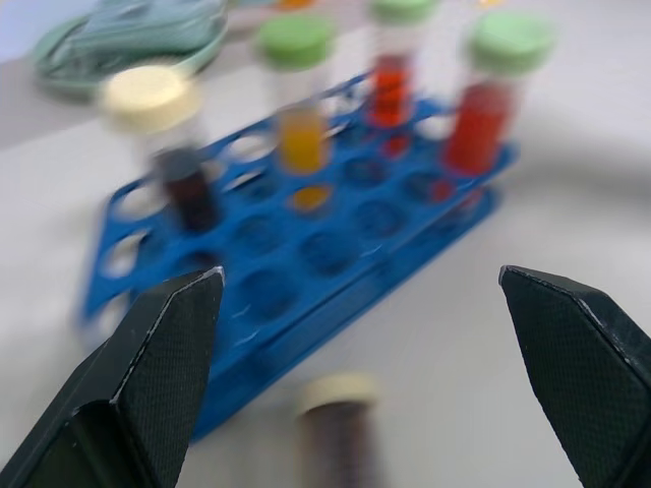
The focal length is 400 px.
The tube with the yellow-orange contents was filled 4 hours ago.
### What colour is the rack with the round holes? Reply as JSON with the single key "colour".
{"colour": "blue"}

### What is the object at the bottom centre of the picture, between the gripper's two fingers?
It is a capped tube with dark contents and a cream-coloured cap.

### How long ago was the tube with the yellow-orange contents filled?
It was filled 4 hours ago.

### Check whether point column 304, row 150 lies at a greater depth than point column 299, row 382. Answer in JSON.
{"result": true}

### When you look at this photo, can you tell me which of the two, the dark brown tube at column 336, row 437 or point column 454, row 185, is positioned farther away from the camera that took it? Answer in JSON.
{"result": "point column 454, row 185"}

### Point column 43, row 88 closer than 30cm to the lens? Answer in JSON.
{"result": false}

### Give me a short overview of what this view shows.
A rack with round holes sits on a pale surface and holds four capped tubes, with contents that look dark, yellow-orange and red. Another dark tube is outside the rack in the foreground, between two black gripper fingers. The scene is blurry, and a teal item can be made out in the background at the top left.

### Report the point-to-point distance between the dark brown tube at column 336, row 437 and point column 299, row 382. Report lengths in centimetres. Answer in JSON.
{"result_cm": 4.3}

